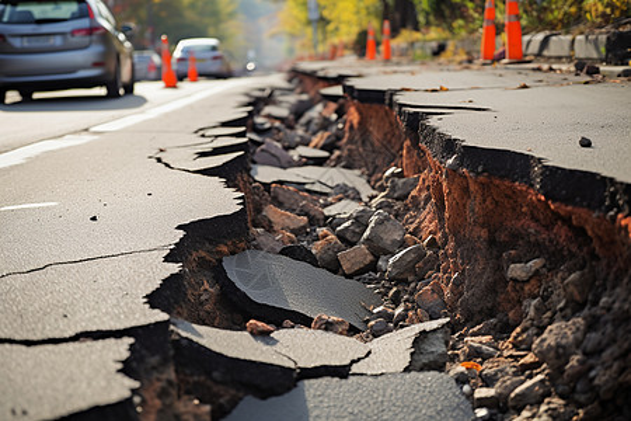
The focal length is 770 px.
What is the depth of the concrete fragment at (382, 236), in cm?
394.5
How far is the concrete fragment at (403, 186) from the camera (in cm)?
483.2
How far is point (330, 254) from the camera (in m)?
3.977
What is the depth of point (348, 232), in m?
4.289
